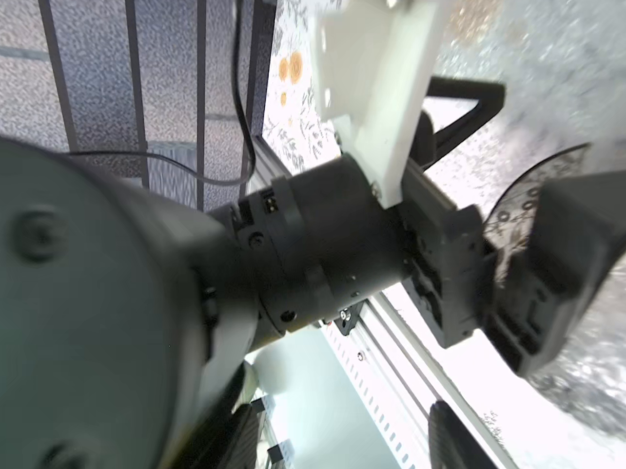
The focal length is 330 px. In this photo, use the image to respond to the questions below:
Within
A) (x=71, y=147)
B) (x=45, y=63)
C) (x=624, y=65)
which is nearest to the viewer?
(x=624, y=65)

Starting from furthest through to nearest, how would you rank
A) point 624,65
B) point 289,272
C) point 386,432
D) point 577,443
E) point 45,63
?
1. point 45,63
2. point 386,432
3. point 577,443
4. point 624,65
5. point 289,272

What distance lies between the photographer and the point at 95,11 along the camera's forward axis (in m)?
0.450

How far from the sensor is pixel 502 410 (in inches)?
9.19

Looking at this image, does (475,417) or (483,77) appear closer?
(483,77)

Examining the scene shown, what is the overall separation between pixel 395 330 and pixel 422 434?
0.094 meters

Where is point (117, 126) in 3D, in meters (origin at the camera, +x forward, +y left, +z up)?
(0.534, 0.301, 0.157)

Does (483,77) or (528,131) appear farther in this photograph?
(483,77)

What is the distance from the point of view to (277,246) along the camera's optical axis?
0.361 feet

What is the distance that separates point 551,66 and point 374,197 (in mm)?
158

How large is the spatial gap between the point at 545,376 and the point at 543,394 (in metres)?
0.012

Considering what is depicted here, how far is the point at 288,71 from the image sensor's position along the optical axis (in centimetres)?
46.3

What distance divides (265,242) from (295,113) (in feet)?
1.263

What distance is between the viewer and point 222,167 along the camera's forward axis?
2.108 ft

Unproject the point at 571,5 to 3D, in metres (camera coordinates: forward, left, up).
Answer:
(0.168, -0.142, 0.118)

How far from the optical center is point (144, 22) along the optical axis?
0.474 m

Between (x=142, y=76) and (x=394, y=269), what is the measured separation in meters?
0.532

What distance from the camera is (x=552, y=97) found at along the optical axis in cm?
18.1

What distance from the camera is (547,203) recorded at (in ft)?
0.279

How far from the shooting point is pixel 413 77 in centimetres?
8.8

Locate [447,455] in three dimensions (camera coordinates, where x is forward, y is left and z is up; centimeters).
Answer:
(7.7, -3.3, -5.0)

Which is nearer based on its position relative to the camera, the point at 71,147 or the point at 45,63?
the point at 45,63
